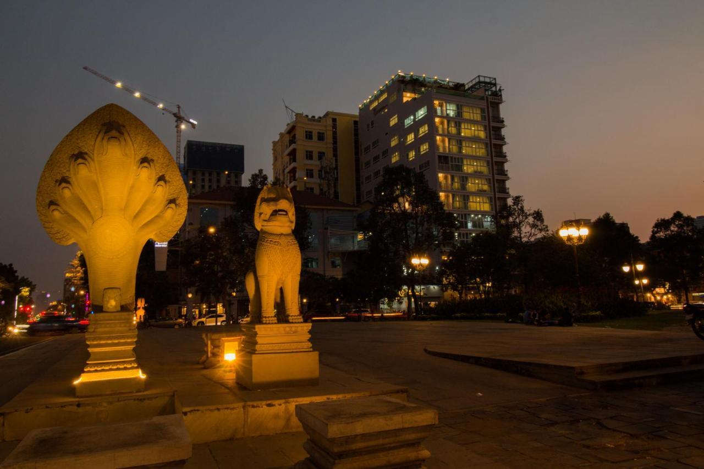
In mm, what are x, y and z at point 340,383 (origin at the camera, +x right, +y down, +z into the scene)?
(-133, 1753, 5141)

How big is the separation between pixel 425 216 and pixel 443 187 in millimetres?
20805

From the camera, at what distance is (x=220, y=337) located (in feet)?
24.9

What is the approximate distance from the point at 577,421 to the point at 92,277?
5.88m

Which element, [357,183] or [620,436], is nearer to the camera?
[620,436]

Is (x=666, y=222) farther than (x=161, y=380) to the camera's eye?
Yes

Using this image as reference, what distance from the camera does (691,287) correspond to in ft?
227

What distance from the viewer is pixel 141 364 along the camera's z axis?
7797mm

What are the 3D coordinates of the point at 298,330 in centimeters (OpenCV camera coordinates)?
(-62, 111, 507)

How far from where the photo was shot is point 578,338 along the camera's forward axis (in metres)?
12.6

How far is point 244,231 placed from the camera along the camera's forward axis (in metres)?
32.8

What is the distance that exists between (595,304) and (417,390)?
791 inches

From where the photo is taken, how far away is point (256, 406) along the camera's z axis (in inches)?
161

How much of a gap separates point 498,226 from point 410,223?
781 cm

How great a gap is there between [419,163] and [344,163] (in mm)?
17491

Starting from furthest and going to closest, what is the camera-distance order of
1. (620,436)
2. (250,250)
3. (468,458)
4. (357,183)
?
(357,183)
(250,250)
(620,436)
(468,458)

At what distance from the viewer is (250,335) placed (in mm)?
5094

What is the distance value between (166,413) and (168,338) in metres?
13.2

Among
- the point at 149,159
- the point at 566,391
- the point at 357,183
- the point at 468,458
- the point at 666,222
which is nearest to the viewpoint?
the point at 468,458

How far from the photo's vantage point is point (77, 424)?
4195 millimetres

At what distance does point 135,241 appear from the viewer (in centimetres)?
551

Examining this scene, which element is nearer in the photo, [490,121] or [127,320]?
[127,320]

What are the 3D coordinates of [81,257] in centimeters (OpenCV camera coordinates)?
(-1871, 160, 3025)
